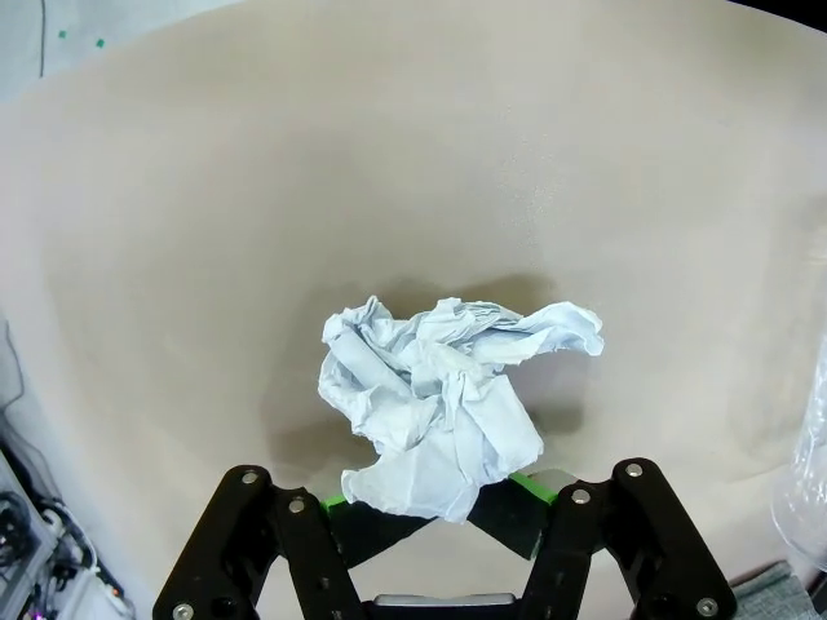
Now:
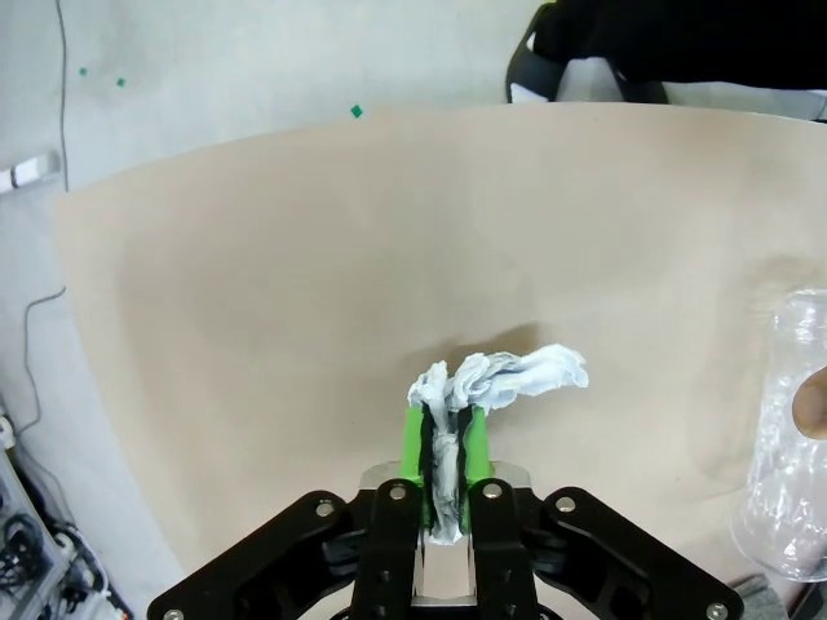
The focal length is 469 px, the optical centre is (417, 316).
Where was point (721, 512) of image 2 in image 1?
[759, 493]
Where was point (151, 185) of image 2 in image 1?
[73, 85]
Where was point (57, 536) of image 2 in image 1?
[44, 513]
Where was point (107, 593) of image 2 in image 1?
[97, 569]
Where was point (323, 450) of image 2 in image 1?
[286, 421]
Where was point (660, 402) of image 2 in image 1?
[710, 361]
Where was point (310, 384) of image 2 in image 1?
[266, 334]
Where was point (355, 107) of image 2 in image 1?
hidden
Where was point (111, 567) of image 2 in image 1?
[100, 543]
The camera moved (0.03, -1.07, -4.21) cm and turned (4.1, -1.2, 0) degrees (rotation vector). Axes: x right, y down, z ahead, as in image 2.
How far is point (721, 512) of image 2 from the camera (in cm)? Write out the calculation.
Same point in image 1: (759, 493)
Lens distortion: too large to triangulate
Depth ≈ 19.8 cm
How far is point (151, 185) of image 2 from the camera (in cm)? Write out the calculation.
Same point in image 1: (73, 85)
Lens distortion: too large to triangulate
Depth ≈ 13.9 cm
